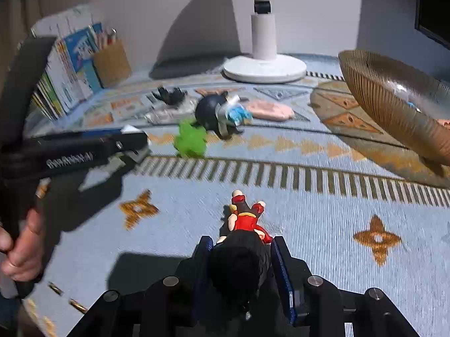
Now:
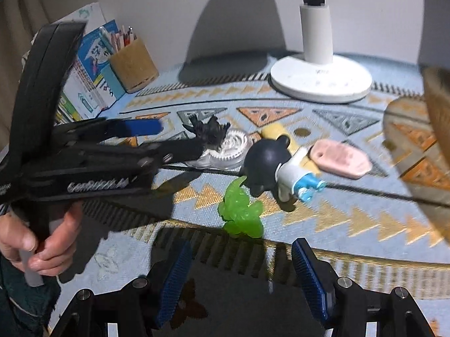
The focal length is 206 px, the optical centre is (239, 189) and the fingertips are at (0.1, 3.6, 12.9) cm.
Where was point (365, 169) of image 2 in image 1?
[288, 114]
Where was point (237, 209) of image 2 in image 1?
[186, 137]
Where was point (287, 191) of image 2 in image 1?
[225, 123]
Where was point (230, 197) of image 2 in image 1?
[182, 130]
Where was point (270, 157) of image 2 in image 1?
[212, 103]
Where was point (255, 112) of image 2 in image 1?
[208, 91]
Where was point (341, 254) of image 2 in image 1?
[268, 162]
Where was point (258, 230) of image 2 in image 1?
[201, 147]
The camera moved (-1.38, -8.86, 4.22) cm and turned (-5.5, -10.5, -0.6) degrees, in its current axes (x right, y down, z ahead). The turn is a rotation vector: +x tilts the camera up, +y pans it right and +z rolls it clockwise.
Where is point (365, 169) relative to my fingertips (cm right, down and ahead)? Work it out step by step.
In image 1: (288, 114)
Lens distortion: too large to triangulate
Depth by eye ≈ 15.3 cm
Right of the camera ≈ 10.8 cm
Down from the camera ≈ -1.7 cm
Offset = (right, down, depth) - fingertips = (10.8, -1.7, 15.3) - (0.1, 3.6, 12.9) = (10.7, -5.3, 2.4) cm
Would the fingertips close on that exact spot? no
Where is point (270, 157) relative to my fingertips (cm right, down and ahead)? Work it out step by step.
In image 1: (212, 103)
Lens distortion: too large to triangulate
Depth by eye ≈ 15.2 cm
Right of the camera = (x - centre x) · depth / focal length = (270 - 239) · 15.2 / 206 = 2.3 cm
Down from the camera = (y - centre y) · depth / focal length = (157 - 189) · 15.2 / 206 = -2.4 cm
Offset = (right, down, depth) - fingertips = (2.3, -2.4, 15.2) - (0.1, 3.6, 12.9) = (2.2, -6.0, 2.3) cm
Would the fingertips close on that exact spot? no
